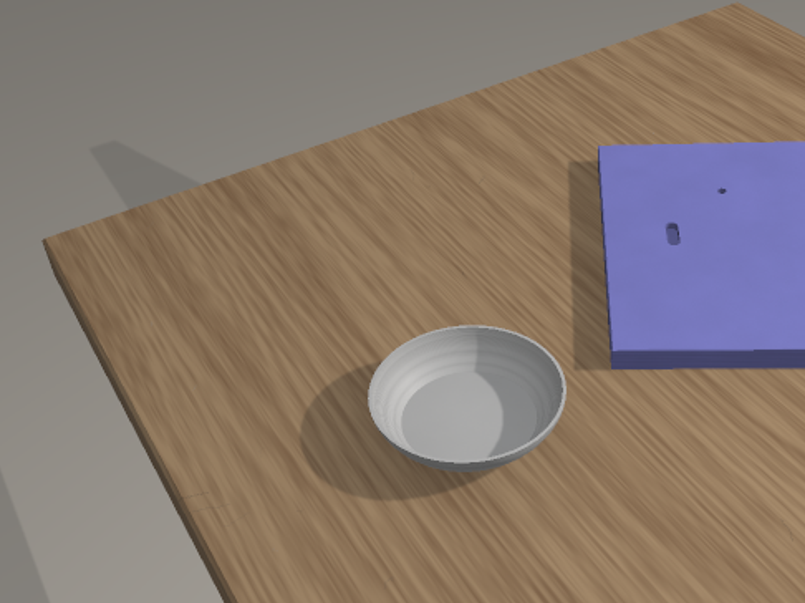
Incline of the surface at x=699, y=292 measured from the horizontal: 0°
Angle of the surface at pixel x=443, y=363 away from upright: 43°
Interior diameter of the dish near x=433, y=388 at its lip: 3.5 in
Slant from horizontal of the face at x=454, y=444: 0°
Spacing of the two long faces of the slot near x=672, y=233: 0.3 in
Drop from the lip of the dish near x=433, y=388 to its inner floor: 0.7 in
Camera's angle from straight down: 51°
